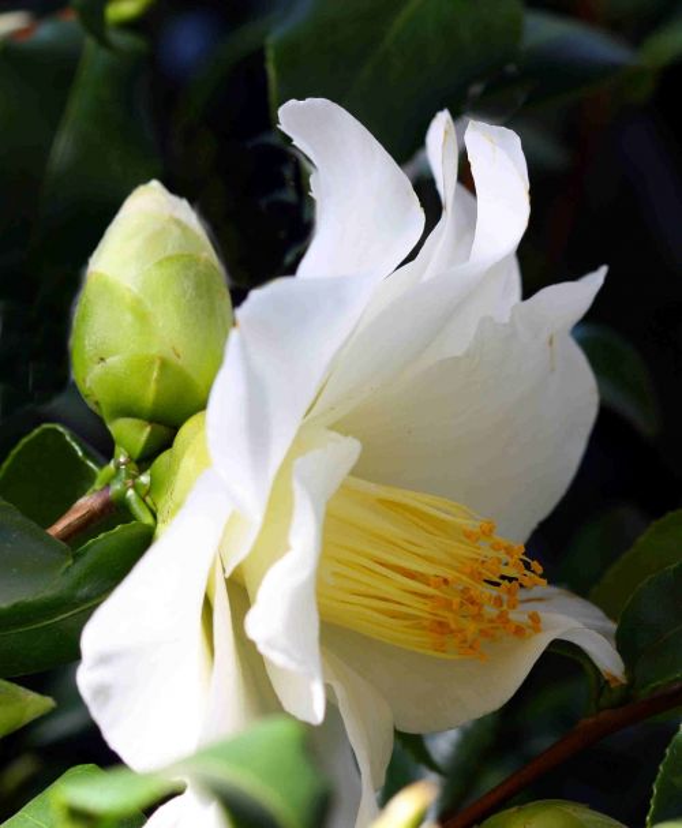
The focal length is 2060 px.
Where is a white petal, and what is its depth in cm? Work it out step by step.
Position in the image: (157, 640)
Edge pixels: (127, 763), (209, 471)
Size in pixels = √((209 - 127)² + (763 - 471)²) = 303 px
True size ≈ 3.2 cm
Depth = focal length × true size / size in pixels = 2060 × 3.2 / 303 = 21.8 cm
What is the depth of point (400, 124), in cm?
30.6
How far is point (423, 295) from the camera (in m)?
0.229
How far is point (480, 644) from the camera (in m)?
0.253
